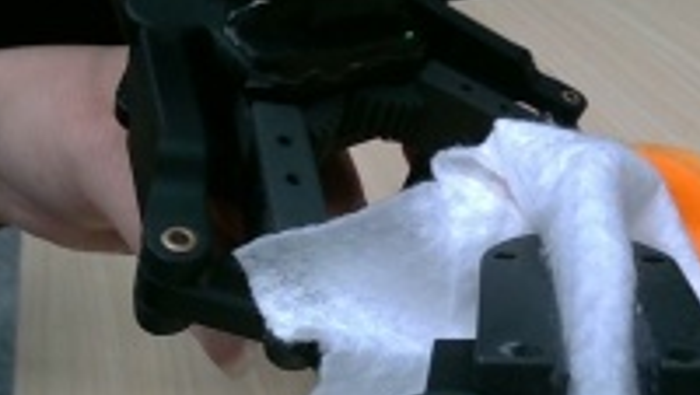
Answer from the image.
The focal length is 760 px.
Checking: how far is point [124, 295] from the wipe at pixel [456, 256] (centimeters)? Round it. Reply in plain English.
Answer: Between point [124, 295] and the wipe at pixel [456, 256], the distance is 25 centimeters.
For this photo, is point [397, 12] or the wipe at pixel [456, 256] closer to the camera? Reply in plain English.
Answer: Comparing point [397, 12] and the wipe at pixel [456, 256], the smaller distance from the camera belongs to the wipe at pixel [456, 256].
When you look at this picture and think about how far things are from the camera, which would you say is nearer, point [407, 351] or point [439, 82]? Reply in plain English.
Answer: Comparing how far point [407, 351] and point [439, 82] are from the camera, the nearer is point [407, 351].
